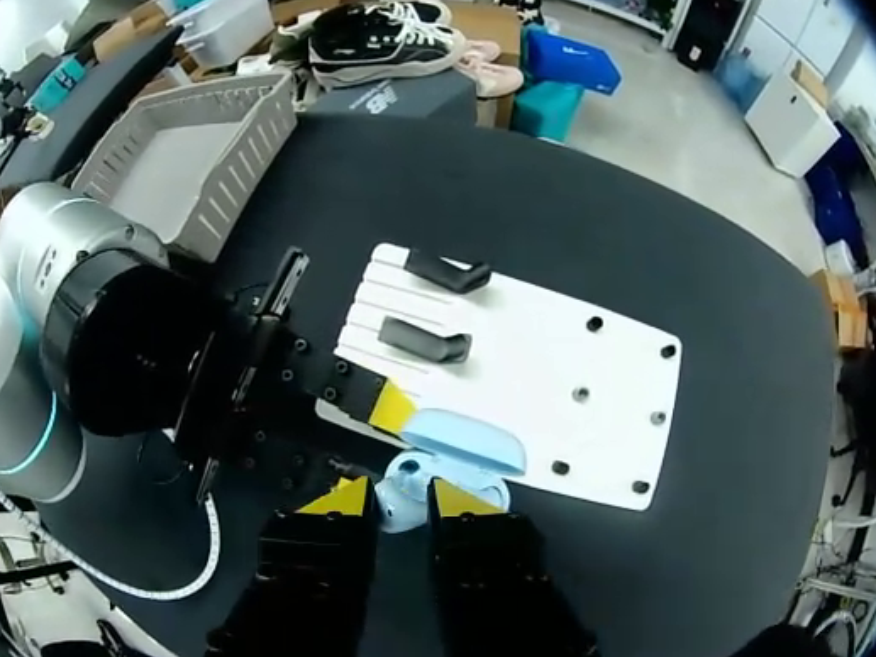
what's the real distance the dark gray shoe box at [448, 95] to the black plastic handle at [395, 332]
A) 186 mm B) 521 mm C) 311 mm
B)
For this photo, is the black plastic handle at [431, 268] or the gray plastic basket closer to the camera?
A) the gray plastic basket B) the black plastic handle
B)
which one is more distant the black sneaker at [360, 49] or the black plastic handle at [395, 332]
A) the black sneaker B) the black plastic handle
A)
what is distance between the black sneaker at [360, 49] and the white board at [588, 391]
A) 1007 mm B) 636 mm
B)
